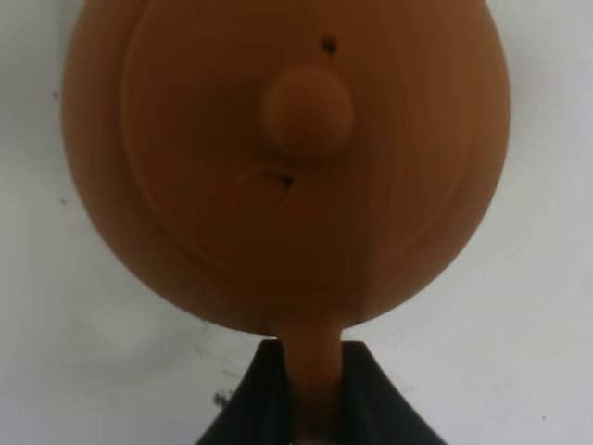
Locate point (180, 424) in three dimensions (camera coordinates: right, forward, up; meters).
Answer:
(-0.034, 0.169, -0.061)

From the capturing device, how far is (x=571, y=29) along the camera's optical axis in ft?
0.513

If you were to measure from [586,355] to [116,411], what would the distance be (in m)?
0.141

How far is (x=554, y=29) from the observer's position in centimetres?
15.6

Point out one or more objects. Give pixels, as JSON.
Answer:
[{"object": "teapot", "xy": [288, 158]}, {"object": "lid", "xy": [306, 106]}]

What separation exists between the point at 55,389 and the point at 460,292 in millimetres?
121

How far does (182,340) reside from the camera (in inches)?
6.49

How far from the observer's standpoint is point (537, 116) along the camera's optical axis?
160 mm

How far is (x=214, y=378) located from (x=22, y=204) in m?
0.073

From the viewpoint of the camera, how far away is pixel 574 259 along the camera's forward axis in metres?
0.166

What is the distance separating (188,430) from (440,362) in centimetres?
7.8

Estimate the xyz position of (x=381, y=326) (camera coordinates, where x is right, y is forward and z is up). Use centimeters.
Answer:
(2.6, 16.7, -3.2)

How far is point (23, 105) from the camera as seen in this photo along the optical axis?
0.503ft

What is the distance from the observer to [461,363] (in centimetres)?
16.9

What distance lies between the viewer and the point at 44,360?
0.537ft
